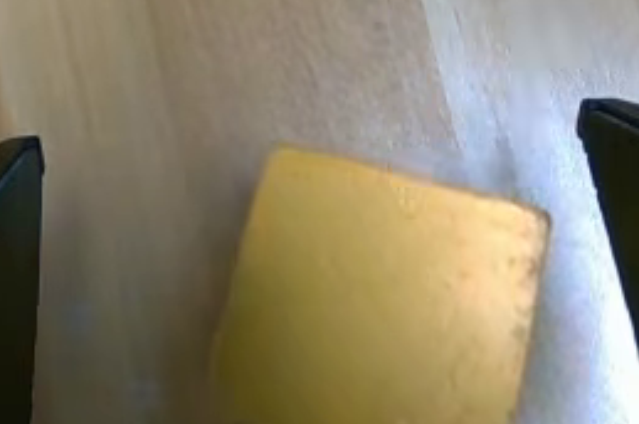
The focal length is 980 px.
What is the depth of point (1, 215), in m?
0.104
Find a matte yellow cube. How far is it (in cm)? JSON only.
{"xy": [378, 314], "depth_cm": 13.1}
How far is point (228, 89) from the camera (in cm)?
18.4
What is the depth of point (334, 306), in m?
0.132
